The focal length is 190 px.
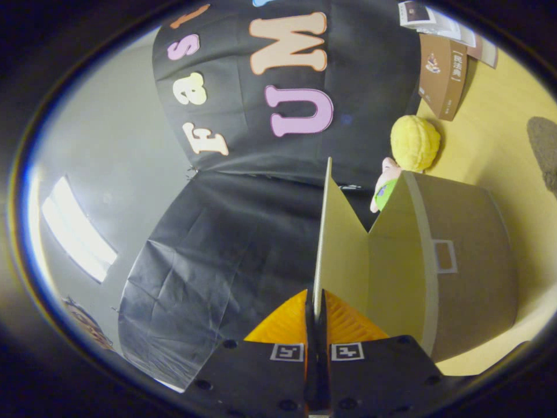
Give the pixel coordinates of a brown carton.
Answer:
(443, 76)

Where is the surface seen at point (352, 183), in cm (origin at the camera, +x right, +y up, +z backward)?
(41.1, 16.8, -100.8)

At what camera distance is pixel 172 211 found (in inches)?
45.84

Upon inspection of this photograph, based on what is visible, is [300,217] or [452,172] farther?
[300,217]

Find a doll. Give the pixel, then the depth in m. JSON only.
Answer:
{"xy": [411, 151], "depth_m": 0.341}

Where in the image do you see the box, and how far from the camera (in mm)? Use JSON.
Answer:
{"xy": [463, 273], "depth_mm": 96}

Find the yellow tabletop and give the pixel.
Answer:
(509,145)

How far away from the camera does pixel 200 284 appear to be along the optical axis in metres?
0.767

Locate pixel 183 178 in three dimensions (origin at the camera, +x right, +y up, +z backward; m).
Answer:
(-0.899, 0.322, -1.595)

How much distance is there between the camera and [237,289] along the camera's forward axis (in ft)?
2.356

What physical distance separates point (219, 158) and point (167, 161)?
0.620 metres

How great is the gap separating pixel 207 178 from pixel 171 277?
0.824 metres

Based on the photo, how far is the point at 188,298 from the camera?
730 millimetres

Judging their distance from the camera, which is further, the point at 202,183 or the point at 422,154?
the point at 202,183

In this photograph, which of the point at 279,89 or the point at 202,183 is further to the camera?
the point at 202,183

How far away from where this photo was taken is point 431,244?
0.125 meters

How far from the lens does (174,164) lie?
1.494m

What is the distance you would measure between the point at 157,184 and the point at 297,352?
5.641 ft

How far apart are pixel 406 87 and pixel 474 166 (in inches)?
20.05

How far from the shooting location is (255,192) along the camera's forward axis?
1.107 m

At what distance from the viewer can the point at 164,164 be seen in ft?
4.652
